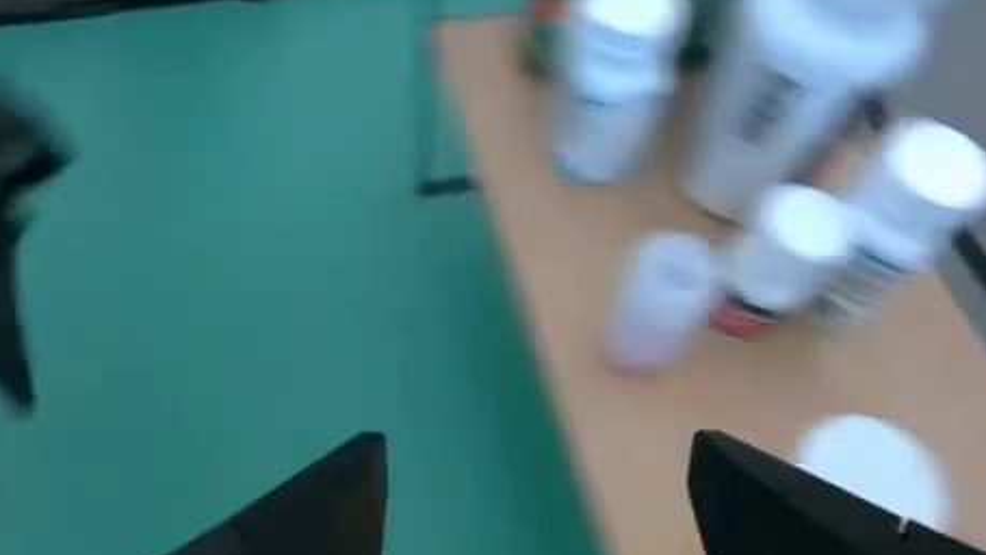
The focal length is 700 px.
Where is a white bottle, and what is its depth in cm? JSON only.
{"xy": [828, 27], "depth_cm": 23.8}
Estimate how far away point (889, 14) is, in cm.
23.0
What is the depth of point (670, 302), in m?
0.242
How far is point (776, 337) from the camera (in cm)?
30.3
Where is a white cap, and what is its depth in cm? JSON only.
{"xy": [792, 250], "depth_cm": 24.7}
